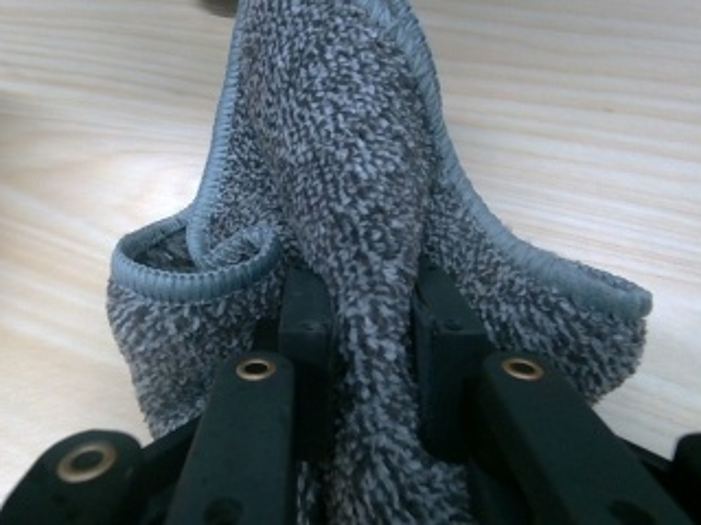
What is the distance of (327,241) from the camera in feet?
0.288

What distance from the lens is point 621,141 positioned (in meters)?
0.168

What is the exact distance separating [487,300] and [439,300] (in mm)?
21

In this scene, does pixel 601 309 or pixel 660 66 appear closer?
pixel 601 309

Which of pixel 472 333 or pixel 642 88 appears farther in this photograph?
pixel 642 88

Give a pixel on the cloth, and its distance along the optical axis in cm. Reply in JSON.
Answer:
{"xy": [349, 165], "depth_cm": 8.8}

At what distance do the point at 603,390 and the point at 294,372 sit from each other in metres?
0.062

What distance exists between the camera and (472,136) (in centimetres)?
17.3

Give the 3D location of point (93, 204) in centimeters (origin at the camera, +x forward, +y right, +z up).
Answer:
(16.8, -9.5, 2.1)

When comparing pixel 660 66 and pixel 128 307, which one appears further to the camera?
pixel 660 66

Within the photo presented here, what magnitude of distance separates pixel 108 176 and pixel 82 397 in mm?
84

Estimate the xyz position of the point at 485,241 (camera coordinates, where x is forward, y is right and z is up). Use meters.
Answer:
(0.105, 0.029, 0.004)

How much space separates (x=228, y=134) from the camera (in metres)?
0.110

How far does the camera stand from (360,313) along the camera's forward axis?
8.2cm

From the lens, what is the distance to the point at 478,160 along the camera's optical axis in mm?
167

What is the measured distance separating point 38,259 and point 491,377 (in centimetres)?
15.8

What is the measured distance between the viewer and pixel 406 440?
73mm

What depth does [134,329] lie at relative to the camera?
0.271 ft
